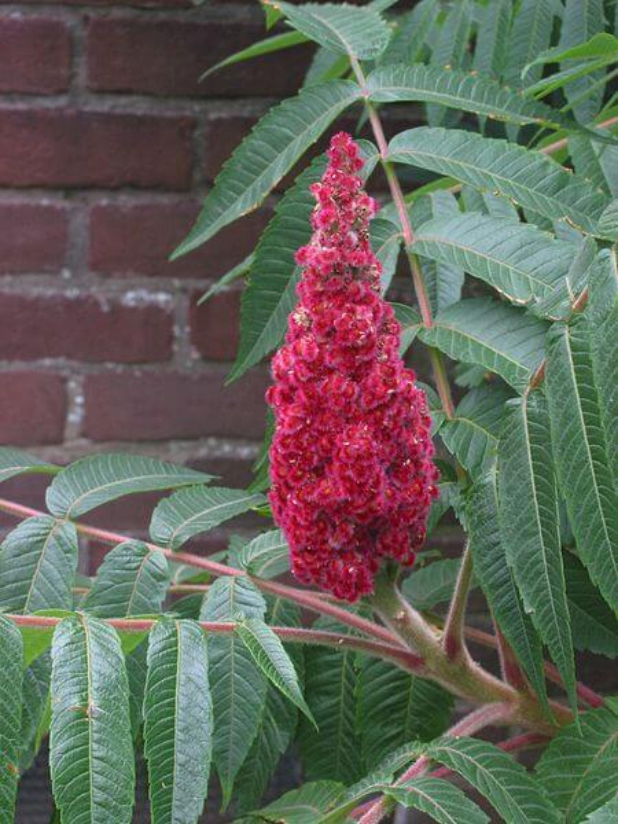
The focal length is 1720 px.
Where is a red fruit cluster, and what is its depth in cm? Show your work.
Location: (345, 404)
Edges: (337, 136), (353, 598)
Span in pixels = sqrt((353 - 337)^2 + (598 - 136)^2) = 462 px
True span: about 20.5 cm
Depth = focal length * true span / span in pixels = 1720 * 20.5 / 462 = 76.3 cm
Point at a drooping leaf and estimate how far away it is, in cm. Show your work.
Location: (534, 526)
Edges: (515, 400), (576, 707)
Span in pixels = sqrt((576 - 515)^2 + (707 - 400)^2) = 313 px
True span: about 13.9 cm
Depth = focal length * true span / span in pixels = 1720 * 13.9 / 313 = 76.4 cm
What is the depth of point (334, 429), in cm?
76.3
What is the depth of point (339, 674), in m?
0.96
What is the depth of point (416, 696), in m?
0.94
